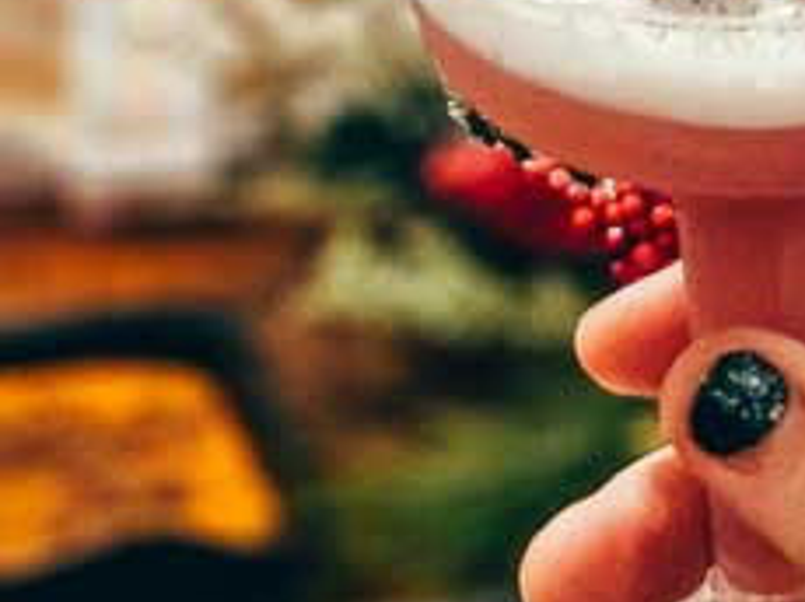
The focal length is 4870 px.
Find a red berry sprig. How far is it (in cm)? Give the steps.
Location: (554, 208)
Edge pixels: (425, 162), (677, 250)
Size in the image = √((677 − 425)² + (250 − 162)²) = 267 px
Real size ≈ 5.5 cm
Distance = focal length × real size ÷ size in the image = 4870 × 5.5 ÷ 267 = 100.3 cm
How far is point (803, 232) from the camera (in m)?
0.764
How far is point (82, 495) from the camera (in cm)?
126.5
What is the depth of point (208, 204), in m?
1.461
